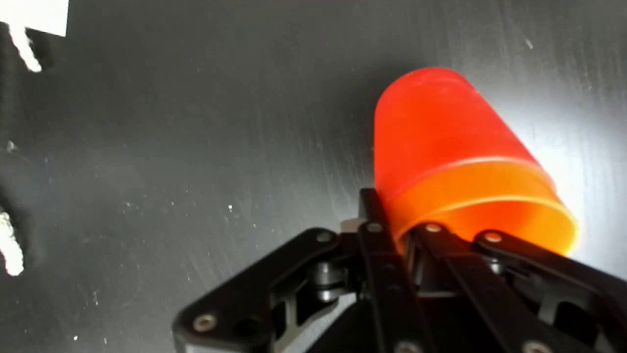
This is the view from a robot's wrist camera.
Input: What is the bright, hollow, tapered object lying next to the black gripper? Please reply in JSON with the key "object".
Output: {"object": "cup"}
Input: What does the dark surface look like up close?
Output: It is marked with faint scratches and scattered with small white specks.
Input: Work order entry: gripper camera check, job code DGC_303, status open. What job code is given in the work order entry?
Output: DGC_303
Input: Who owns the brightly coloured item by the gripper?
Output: The photo can't tell.
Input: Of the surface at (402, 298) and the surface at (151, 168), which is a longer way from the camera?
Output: The surface at (151, 168)
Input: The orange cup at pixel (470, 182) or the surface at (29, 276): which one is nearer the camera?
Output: The orange cup at pixel (470, 182)
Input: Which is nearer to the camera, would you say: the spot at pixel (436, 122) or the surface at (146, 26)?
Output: The spot at pixel (436, 122)
